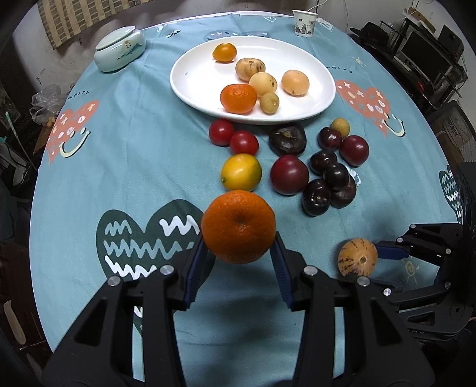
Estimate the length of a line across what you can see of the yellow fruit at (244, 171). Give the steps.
Physical size ~ 3.9 cm
Edges: (220, 171), (262, 172)
Apparent size = sqrt((262 - 220)**2 + (172 - 171)**2) = 42 px
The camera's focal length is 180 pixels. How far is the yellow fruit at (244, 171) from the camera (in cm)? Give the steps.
Depth = focal length * physical size / apparent size = 180 * 3.9 / 42 = 16.7 cm
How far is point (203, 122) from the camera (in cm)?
22.0
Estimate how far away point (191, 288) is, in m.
0.07
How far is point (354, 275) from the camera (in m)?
0.13
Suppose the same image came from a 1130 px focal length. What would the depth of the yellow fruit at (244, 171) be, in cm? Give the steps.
Depth = focal length * physical size / apparent size = 1130 * 3.9 / 42 = 104.9 cm
